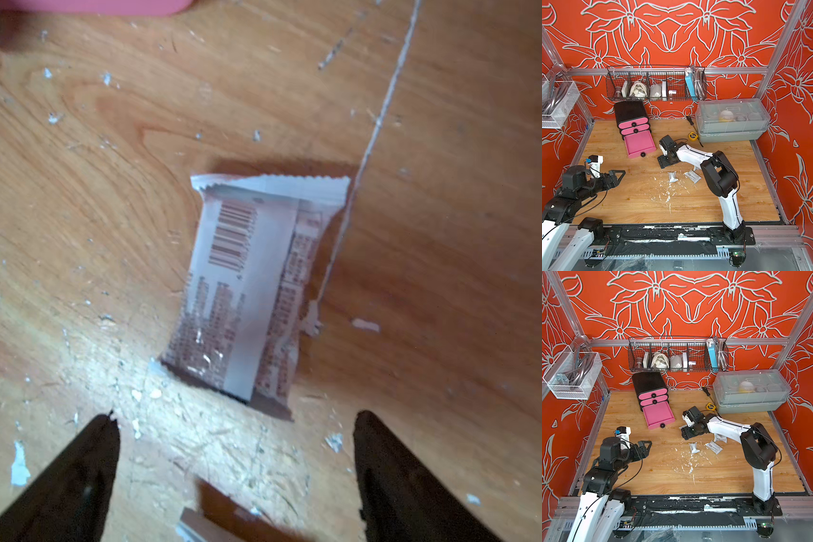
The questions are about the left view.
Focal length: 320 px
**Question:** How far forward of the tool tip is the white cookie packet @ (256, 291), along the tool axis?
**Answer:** ~3.6 centimetres

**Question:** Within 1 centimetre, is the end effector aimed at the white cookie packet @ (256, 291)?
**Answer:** no

